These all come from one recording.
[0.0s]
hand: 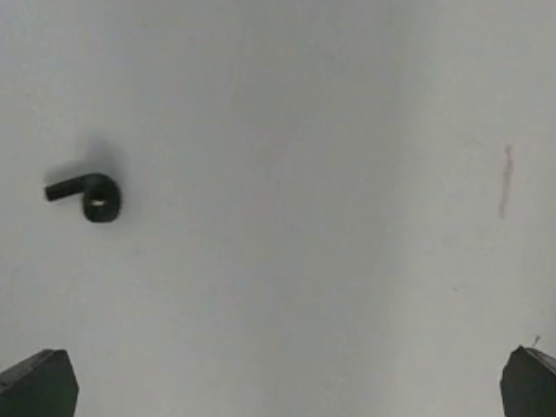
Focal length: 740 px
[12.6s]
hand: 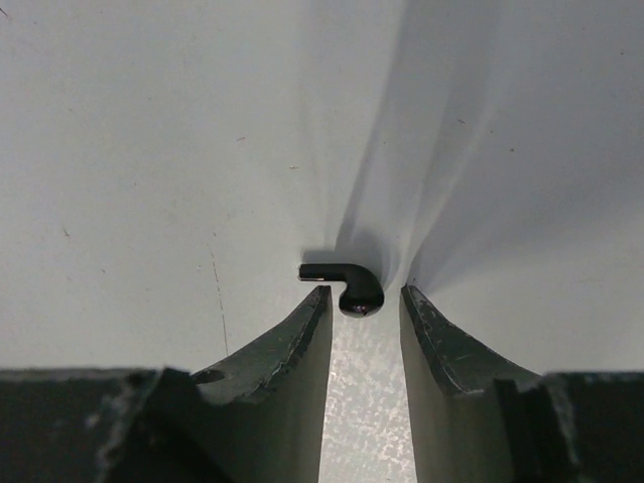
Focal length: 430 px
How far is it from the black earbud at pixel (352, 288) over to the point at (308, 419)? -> 6.1 centimeters.
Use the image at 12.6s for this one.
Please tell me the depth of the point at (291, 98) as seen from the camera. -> 12.8 centimeters.
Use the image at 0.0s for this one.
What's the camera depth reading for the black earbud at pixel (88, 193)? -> 27.7 centimeters.
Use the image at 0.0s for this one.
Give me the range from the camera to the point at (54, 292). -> 29.1 centimeters.
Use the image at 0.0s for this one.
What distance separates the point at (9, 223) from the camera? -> 29.0 centimeters.
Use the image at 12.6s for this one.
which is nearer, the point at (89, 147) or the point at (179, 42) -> The point at (179, 42).
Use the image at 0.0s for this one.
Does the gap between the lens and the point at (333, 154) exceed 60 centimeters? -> No.
